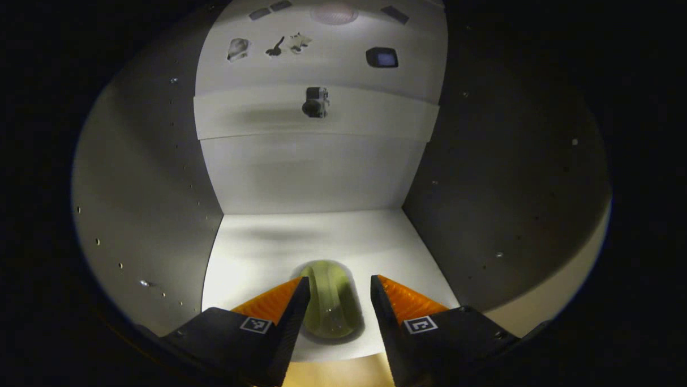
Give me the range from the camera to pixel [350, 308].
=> 14.9 cm
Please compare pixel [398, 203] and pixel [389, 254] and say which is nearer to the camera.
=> Pixel [389, 254]
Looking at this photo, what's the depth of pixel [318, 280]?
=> 17.6 cm
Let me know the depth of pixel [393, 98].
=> 22.1 cm
